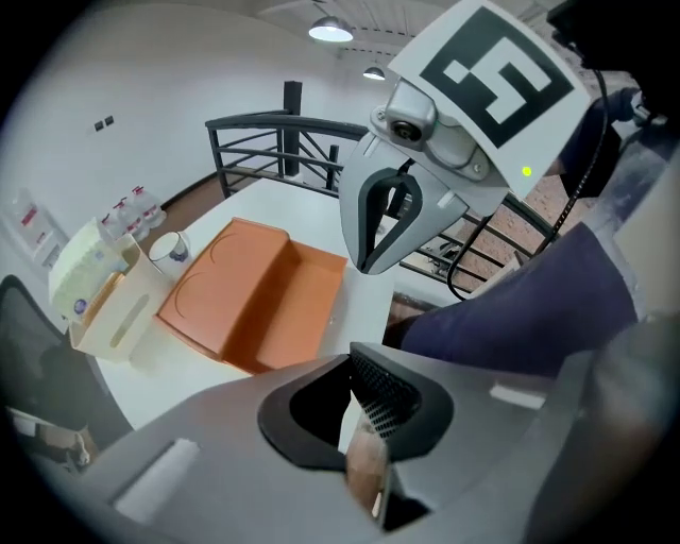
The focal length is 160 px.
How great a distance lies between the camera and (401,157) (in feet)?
0.30

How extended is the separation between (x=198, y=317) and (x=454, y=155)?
1.096ft

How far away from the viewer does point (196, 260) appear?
0.792ft

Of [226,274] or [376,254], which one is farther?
[226,274]

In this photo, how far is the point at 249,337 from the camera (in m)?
0.24

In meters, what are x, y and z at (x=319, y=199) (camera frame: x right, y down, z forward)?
(-0.089, -0.274, 0.590)

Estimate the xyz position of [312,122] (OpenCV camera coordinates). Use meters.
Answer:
(-0.164, -0.828, 0.706)

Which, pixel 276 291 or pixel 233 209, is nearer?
pixel 276 291

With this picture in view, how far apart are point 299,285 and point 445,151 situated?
316 mm

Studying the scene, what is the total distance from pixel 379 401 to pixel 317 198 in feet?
2.10

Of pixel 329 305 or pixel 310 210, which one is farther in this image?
pixel 310 210

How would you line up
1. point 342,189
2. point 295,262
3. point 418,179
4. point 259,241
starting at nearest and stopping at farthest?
point 418,179 → point 342,189 → point 259,241 → point 295,262

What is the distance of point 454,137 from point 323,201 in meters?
0.57

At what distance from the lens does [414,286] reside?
135.8cm

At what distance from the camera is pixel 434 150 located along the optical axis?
7.2cm

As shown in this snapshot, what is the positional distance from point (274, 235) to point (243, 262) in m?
0.09

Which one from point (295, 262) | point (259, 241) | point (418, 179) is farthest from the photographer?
point (295, 262)

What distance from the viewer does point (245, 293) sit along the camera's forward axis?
234 mm

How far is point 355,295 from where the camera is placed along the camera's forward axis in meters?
0.34

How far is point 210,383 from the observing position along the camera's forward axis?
185 mm

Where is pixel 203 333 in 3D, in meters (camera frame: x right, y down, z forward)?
(-0.197, 0.091, 0.178)

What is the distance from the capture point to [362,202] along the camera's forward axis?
0.12m

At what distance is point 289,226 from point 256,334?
1.046ft
